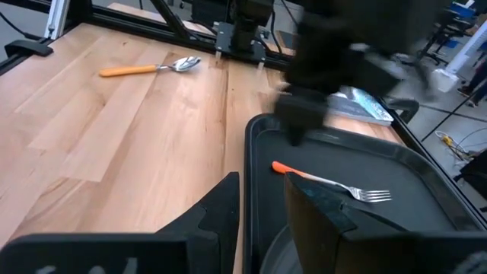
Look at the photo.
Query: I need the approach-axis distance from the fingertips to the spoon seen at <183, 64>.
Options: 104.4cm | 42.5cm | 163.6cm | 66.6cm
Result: 42.5cm
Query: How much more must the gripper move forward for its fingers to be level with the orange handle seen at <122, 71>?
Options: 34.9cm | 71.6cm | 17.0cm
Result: 34.9cm
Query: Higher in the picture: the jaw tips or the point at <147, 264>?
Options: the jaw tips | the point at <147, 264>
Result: the jaw tips
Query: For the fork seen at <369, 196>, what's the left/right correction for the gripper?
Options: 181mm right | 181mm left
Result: 181mm right
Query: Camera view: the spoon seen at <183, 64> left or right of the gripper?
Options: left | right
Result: left
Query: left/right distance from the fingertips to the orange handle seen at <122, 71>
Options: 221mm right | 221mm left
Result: 221mm left
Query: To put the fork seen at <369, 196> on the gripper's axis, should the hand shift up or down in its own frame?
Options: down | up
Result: down
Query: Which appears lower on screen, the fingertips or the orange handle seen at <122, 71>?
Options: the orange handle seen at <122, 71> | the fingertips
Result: the fingertips
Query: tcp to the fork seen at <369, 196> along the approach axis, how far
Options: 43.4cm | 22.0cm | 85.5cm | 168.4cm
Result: 22.0cm
